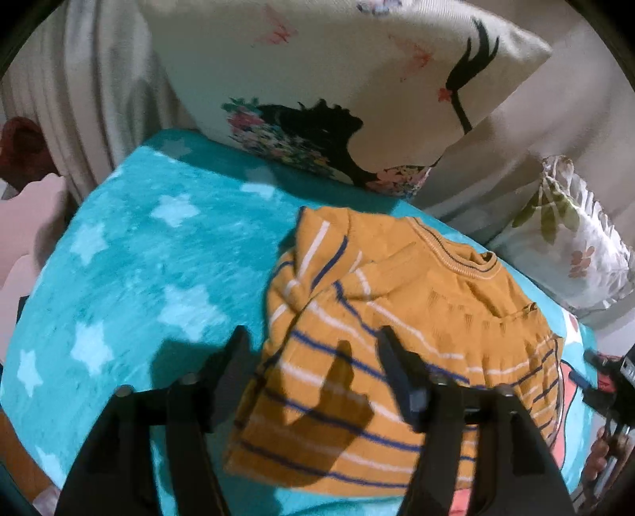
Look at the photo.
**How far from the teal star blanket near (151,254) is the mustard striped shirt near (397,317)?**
The distance from the mustard striped shirt near (397,317) to the teal star blanket near (151,254) is 9.3in.

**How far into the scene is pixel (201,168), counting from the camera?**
In camera coordinates, pixel (201,168) has a depth of 10.4in.

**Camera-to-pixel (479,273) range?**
Seen from the camera, pixel (479,273) lies at a depth of 10.2in.

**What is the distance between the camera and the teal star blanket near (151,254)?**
The picture puts the teal star blanket near (151,254) at a depth of 7.8in.

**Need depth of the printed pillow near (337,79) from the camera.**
The picture puts the printed pillow near (337,79) at a depth of 5.7in.

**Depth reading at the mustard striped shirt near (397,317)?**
The camera sees the mustard striped shirt near (397,317) at a depth of 7.8in.

